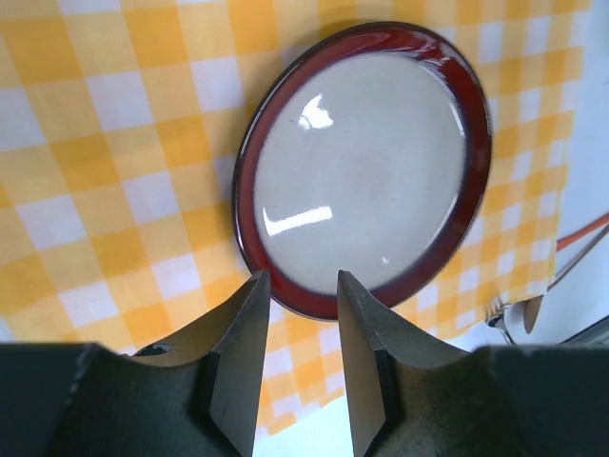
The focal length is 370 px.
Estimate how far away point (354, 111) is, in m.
0.23
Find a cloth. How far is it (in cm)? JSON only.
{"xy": [129, 97], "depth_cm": 18.5}
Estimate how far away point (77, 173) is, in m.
0.19
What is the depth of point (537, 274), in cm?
40.5
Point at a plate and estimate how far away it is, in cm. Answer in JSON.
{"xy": [363, 167], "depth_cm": 25.2}
